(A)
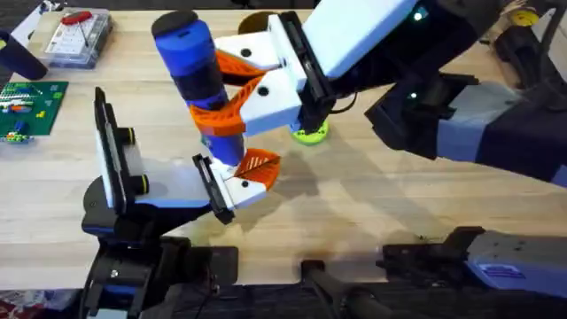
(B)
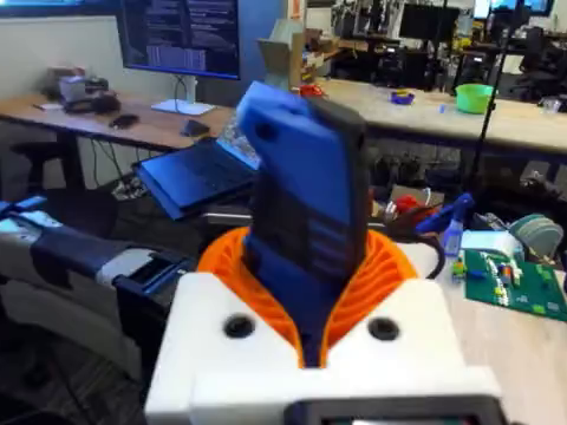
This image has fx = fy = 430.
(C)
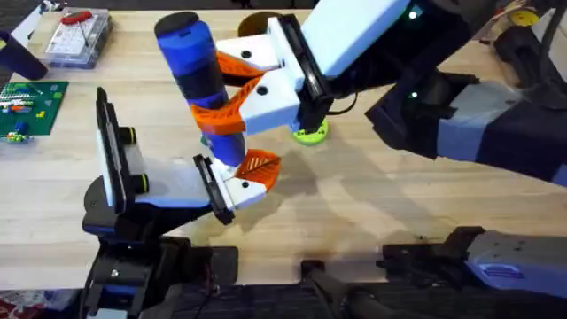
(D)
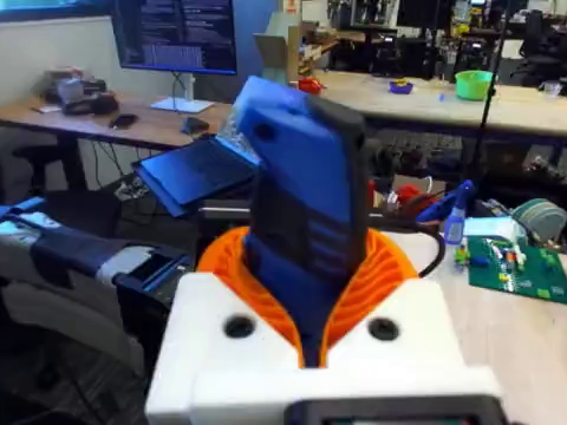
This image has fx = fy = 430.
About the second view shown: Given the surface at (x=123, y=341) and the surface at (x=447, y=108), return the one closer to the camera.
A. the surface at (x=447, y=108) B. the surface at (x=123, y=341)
B.
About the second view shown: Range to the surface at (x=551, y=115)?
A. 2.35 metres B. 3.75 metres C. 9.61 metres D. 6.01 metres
A.
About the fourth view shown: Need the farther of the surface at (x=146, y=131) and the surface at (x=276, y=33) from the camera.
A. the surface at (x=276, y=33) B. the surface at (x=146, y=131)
A.
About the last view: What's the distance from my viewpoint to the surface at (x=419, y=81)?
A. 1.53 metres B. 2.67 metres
B.
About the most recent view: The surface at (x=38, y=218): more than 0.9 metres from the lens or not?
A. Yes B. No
B.
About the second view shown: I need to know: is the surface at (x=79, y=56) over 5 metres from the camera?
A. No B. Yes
A.
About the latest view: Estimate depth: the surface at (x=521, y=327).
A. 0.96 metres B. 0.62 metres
B.
